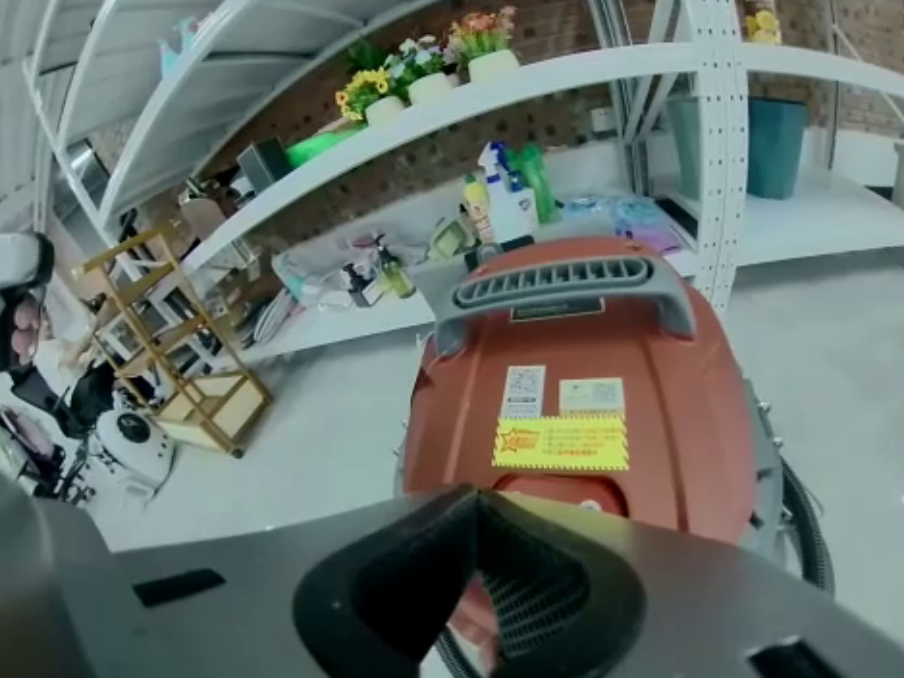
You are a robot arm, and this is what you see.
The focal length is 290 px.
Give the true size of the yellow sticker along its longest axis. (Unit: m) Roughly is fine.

0.06

